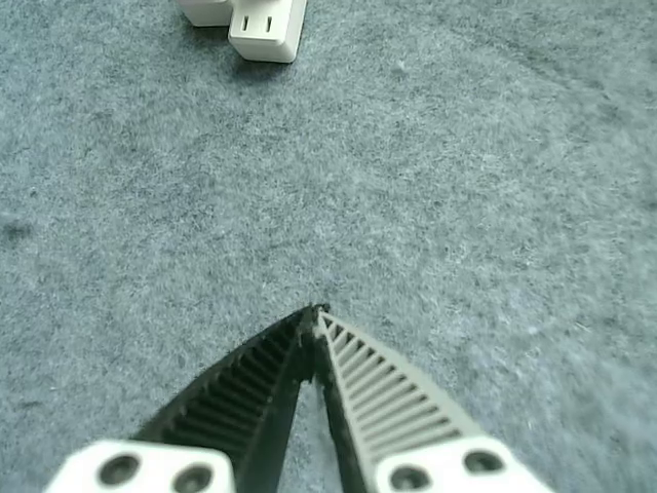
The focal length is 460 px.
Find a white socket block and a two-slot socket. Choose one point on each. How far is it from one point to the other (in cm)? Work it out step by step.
White socket block: pixel (265, 26), depth ~ 21.3 cm
Two-slot socket: pixel (244, 21), depth ~ 21.7 cm
Offset in the image plane ~ 1.1 cm
Depth offset = 21.7 - 21.3 = 0.4 cm
Straight-line distance = sqrt(offset in the image plane**2 + depth offset**2) = sqrt(1.1**2 + 0.4**2) = 1.2 cm
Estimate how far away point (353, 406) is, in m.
0.095
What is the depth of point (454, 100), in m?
0.205
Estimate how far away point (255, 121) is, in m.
0.224
